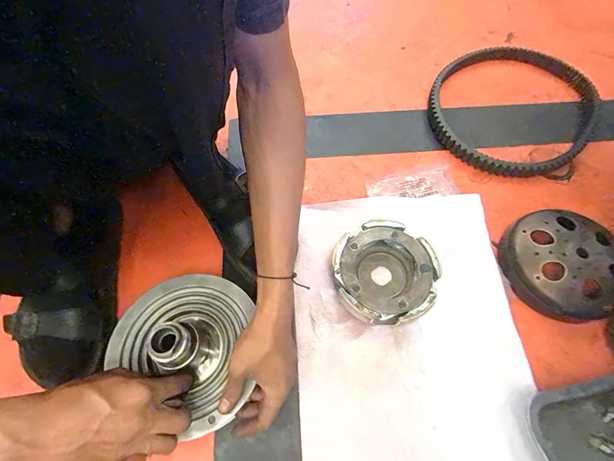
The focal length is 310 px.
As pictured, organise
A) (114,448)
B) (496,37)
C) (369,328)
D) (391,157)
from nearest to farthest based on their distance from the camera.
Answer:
(114,448), (369,328), (391,157), (496,37)

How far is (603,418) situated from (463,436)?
0.571 feet

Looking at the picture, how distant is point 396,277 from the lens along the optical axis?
44.3 cm

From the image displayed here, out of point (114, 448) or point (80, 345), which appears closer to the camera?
point (114, 448)

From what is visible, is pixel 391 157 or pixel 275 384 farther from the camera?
pixel 391 157

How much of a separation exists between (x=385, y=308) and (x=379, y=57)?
1.840ft

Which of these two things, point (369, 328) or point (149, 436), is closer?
point (149, 436)

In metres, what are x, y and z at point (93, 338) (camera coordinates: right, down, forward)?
(-0.266, 0.134, 0.388)

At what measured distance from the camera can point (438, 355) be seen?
15.58 inches

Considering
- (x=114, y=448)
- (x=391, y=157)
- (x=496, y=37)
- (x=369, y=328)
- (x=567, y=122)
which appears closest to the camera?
(x=114, y=448)

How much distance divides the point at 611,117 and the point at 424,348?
1.900 feet

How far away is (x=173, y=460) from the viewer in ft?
1.130

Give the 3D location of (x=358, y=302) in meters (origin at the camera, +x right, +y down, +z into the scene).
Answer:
(0.066, 0.092, 0.395)

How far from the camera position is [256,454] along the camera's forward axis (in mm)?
350

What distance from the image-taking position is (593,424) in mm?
362

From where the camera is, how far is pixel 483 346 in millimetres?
393

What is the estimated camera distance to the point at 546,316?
0.412m

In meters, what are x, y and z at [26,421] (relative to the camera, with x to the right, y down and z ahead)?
(-0.212, 0.145, 0.234)

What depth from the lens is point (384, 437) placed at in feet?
1.164

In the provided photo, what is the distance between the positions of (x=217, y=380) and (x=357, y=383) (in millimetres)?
168

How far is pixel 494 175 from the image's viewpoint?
531mm

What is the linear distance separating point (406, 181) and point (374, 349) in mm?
265

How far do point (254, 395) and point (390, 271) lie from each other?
241 mm
